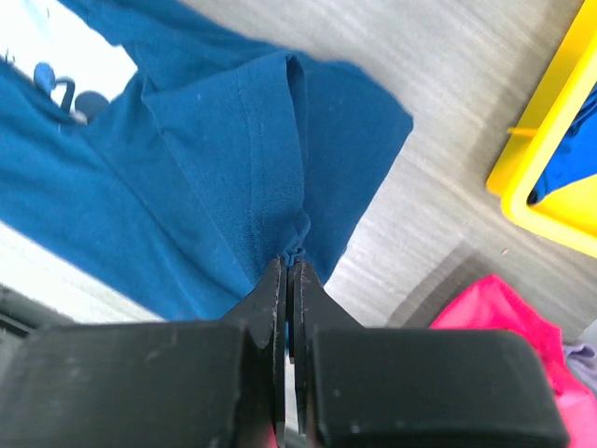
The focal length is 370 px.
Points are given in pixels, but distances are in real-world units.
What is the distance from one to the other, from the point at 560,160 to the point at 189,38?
0.30 metres

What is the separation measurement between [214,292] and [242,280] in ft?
0.09

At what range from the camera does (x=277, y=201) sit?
0.550 ft

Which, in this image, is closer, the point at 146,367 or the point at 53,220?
the point at 146,367

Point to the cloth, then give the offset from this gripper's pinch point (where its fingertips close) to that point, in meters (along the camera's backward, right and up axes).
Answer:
(233, 159), offset (-0.038, -0.031, 0.051)

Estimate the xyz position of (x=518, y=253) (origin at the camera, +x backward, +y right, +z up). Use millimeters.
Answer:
(-334, 201, -27)

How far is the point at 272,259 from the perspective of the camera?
141 mm

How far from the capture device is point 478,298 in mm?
293

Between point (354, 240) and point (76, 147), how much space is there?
9.27 inches

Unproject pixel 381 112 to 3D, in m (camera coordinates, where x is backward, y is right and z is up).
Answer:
(-0.274, 0.061, 0.084)

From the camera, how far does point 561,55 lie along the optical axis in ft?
0.91

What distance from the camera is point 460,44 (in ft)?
0.92

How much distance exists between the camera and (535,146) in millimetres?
248

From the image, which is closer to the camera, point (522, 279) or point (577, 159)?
point (577, 159)

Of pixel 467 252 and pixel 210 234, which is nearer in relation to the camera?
pixel 210 234

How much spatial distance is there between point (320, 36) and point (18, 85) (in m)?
0.23

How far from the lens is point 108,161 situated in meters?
0.28

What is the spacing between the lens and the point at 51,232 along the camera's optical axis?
0.30 meters
